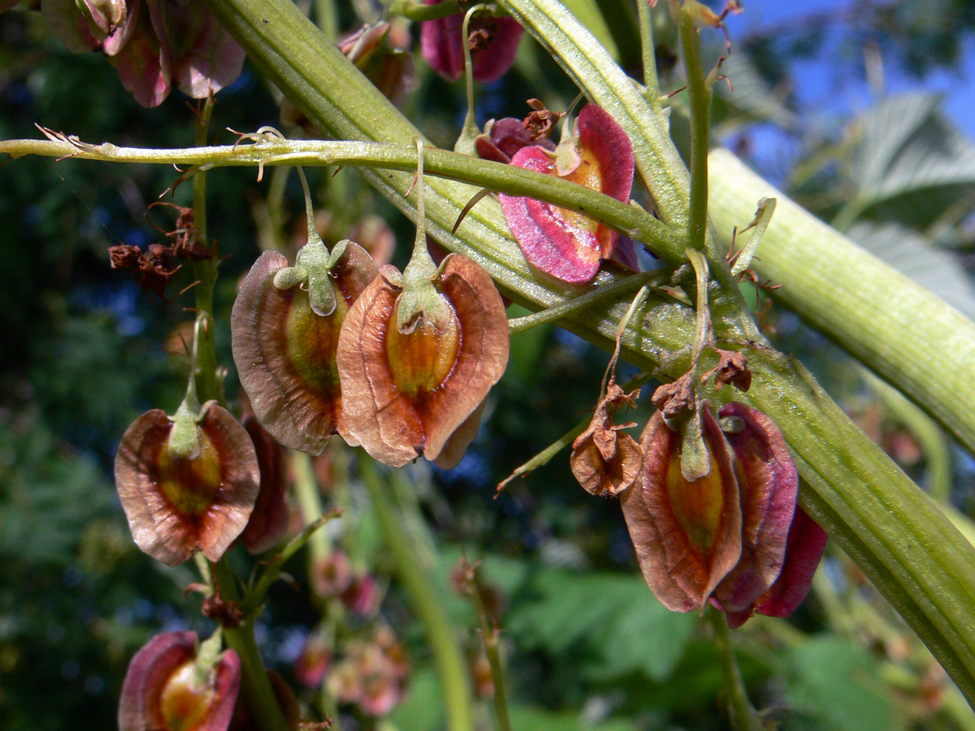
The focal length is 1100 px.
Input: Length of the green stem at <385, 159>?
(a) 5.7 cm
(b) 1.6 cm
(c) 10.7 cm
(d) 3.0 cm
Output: (d)
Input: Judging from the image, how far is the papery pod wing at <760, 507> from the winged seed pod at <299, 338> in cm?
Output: 2.3 cm.
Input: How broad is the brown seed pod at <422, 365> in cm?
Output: 0.7 cm.
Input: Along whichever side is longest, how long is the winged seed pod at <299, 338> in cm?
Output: 1.3 cm.
